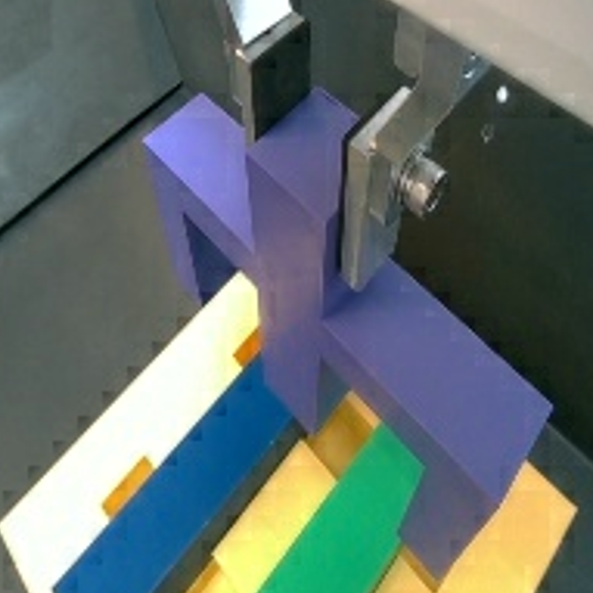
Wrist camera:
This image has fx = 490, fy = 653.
Question: Estimate how far pixel 234,479 lies from pixel 439,557 in the physical scene. Round it.
Answer: Looks like 11 cm.

Question: Camera-to-pixel 234,479 range? Round it.
Answer: Roughly 25 cm.

Question: What distance separates pixel 585,324 from the camera? Round it.
Answer: Close to 30 cm.

Question: What distance separates pixel 116,100 from pixel 488,439? Round it.
Answer: Roughly 47 cm in a straight line.

Question: Depth reading at pixel 575,367? Round it.
Answer: Roughly 31 cm.

Question: What distance is pixel 488,439 from the camera at? Round it.
Answer: 14 cm, roughly.

